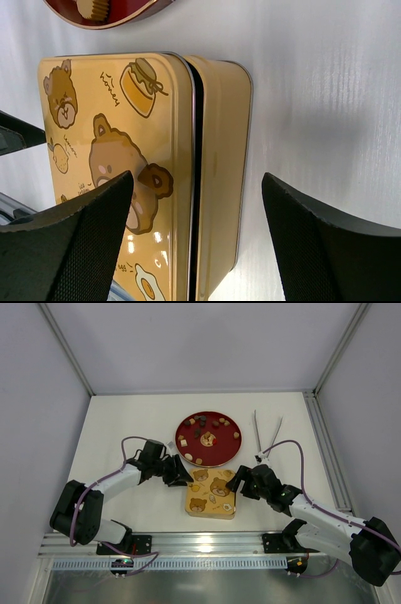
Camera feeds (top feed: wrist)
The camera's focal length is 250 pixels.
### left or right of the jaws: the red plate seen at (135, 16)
left

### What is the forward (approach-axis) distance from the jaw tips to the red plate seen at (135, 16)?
109mm

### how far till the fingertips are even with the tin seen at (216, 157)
9mm

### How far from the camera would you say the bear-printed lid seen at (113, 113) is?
152mm

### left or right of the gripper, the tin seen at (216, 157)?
right

